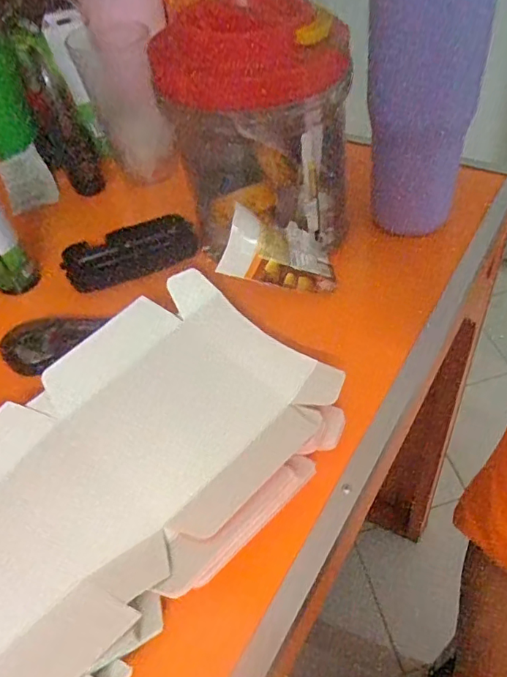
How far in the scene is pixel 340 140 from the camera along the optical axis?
0.415 meters

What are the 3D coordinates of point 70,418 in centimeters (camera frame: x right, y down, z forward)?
(-12.0, 5.5, 36.2)

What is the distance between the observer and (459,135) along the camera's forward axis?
0.505 meters

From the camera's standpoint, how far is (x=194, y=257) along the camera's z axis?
48.0cm

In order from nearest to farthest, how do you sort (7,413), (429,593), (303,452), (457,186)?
1. (303,452)
2. (7,413)
3. (457,186)
4. (429,593)

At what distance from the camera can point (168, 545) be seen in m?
0.284

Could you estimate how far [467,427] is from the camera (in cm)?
133.1

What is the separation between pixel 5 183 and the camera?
60.2 centimetres

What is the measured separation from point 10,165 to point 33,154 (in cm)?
2.6

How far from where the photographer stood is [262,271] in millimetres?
392

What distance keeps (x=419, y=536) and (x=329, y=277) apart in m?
0.908

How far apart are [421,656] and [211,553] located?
959mm

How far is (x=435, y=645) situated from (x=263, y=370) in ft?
3.121

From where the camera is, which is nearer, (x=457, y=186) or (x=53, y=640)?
(x=53, y=640)

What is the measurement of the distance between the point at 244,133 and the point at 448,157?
0.264 meters

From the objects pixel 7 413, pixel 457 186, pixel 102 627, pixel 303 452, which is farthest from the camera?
pixel 457 186

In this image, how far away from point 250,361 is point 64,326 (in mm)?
154

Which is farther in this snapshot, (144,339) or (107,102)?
(107,102)

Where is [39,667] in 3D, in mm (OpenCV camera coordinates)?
(-102, 161, 252)

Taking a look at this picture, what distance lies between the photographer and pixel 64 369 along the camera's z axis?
1.228 ft

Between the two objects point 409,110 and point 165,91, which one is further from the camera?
point 409,110

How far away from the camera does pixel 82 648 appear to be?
254 millimetres

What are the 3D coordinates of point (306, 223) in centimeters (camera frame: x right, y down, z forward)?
(4.5, -9.0, 42.1)
